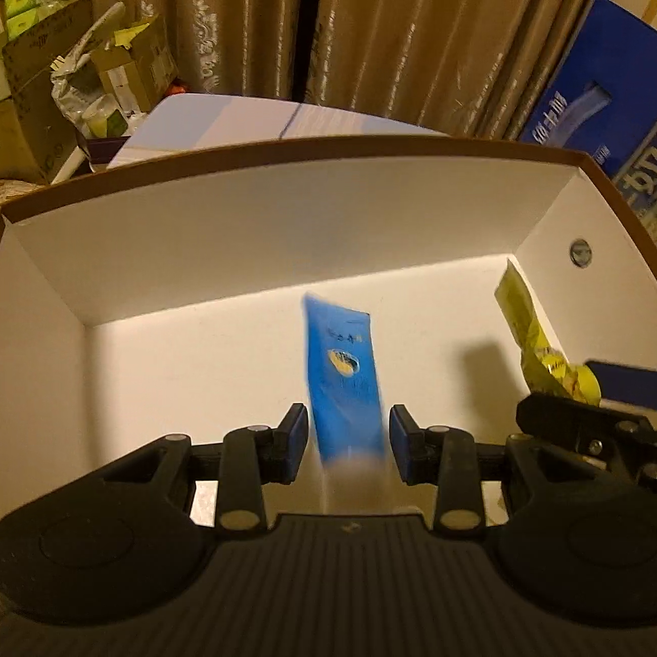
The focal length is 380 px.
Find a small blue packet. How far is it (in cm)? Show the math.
Location: (341, 373)
Edges: (308, 380), (375, 372)
Apparent size = sqrt((375 - 308)^2 + (380 - 372)^2) = 67 px
Actual size ≈ 4.0 cm
Depth = focal length * actual size / apparent size = 380 * 4.0 / 67 = 22.7 cm
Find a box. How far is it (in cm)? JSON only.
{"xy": [136, 74], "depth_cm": 55.9}
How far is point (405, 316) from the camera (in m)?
0.252
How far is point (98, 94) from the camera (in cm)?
58.5
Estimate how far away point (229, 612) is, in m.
0.038
